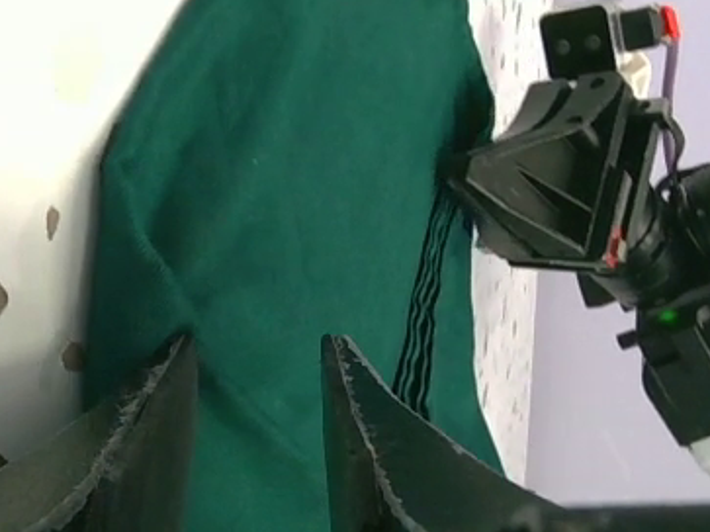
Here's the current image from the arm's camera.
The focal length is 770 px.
Prompt: The spot at x=333, y=22 or the spot at x=30, y=331, farther from camera?
Response: spot at x=333, y=22

Prompt: Estimate the camera's range to the spot at x=34, y=437. Measure in m.
Response: 0.12

Prompt: which is deeper the spot at x=120, y=345 or the spot at x=308, y=503
Response: spot at x=308, y=503

